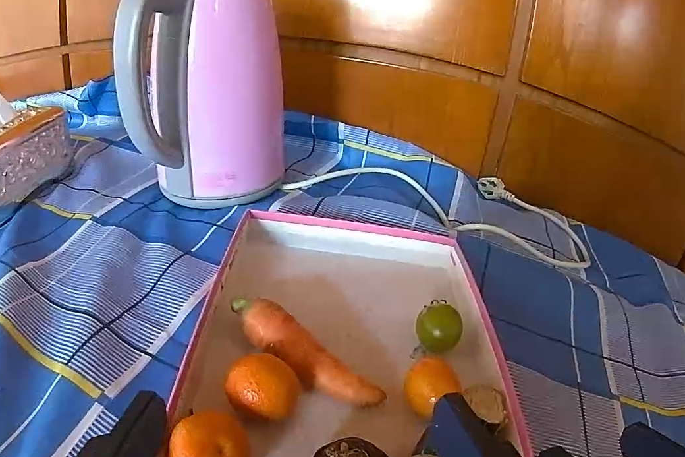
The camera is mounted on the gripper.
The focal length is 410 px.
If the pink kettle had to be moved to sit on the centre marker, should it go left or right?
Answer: right
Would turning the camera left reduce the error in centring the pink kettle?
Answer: yes
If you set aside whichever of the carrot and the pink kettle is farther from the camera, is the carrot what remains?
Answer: yes
